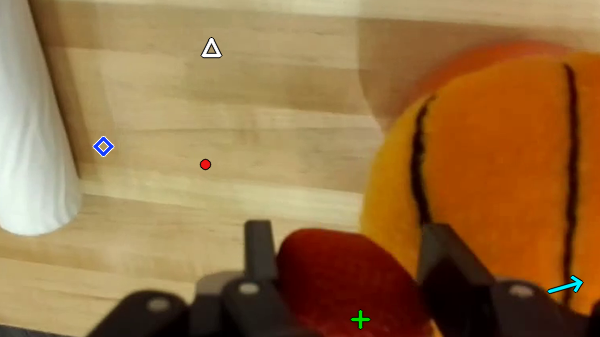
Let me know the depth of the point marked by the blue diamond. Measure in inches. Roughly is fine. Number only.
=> 14
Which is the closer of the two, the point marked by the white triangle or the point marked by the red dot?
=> point marked by the white triangle
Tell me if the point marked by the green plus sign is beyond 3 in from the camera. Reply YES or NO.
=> YES.
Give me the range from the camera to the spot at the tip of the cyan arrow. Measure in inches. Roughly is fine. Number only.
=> 7
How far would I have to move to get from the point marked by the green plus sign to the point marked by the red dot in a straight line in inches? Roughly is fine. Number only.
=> 9
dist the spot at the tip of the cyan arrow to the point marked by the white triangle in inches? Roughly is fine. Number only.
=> 8
